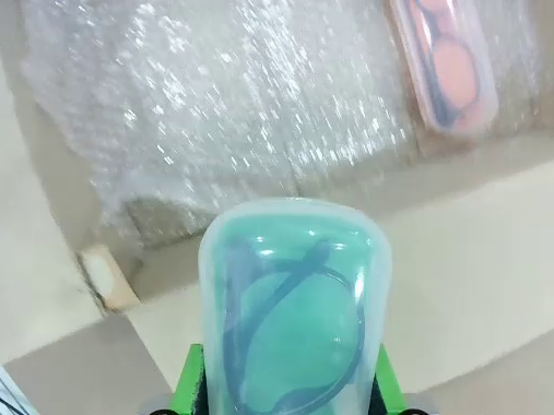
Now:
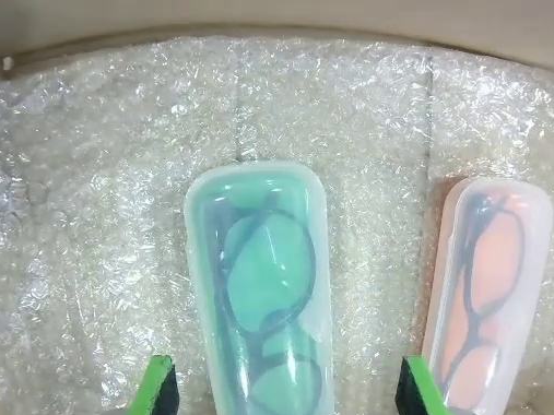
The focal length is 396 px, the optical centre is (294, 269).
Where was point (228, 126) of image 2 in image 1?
out of view
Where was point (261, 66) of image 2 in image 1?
out of view
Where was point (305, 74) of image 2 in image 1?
out of view
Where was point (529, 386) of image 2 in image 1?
[518, 96]
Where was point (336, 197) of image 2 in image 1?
out of view
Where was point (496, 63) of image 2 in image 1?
out of view
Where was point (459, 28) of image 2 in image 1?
out of view
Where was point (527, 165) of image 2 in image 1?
out of view
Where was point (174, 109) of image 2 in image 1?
out of view
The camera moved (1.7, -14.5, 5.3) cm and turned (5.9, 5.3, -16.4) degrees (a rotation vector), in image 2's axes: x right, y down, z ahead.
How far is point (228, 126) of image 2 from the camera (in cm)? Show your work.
In image 1: out of view, so can't triangulate
Depth ≈ 16.4 cm
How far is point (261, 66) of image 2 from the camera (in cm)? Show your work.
In image 1: out of view, so can't triangulate
Depth ≈ 15.5 cm
